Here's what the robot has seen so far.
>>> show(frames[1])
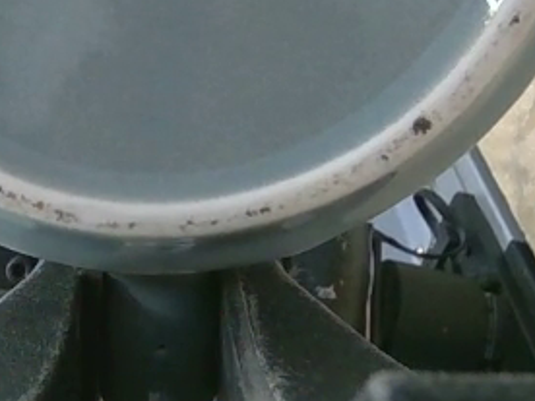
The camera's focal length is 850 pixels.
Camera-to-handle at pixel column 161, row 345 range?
approx. 11.5 cm
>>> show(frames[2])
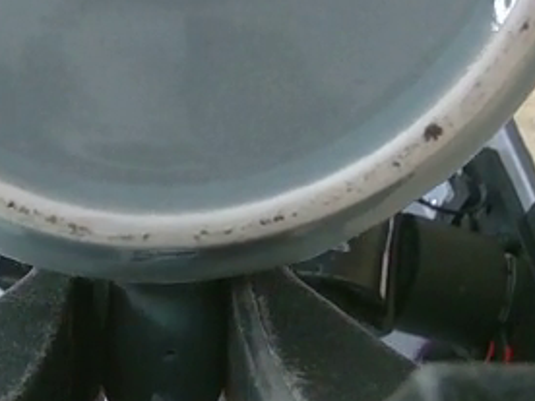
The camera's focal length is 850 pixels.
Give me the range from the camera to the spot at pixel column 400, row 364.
approx. 8.3 cm
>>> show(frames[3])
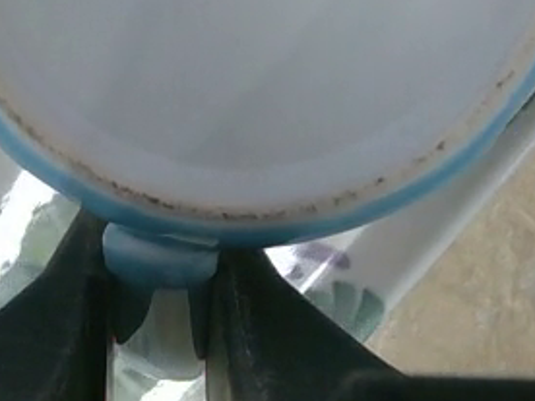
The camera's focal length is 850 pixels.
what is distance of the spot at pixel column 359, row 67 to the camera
approx. 9.6 cm
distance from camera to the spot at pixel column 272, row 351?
approx. 8.5 cm
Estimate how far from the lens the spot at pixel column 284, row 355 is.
approx. 8.5 cm
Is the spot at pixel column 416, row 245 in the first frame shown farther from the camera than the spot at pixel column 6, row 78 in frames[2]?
yes
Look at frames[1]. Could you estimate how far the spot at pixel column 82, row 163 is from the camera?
approx. 9.5 cm
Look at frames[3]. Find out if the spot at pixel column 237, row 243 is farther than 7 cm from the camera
yes
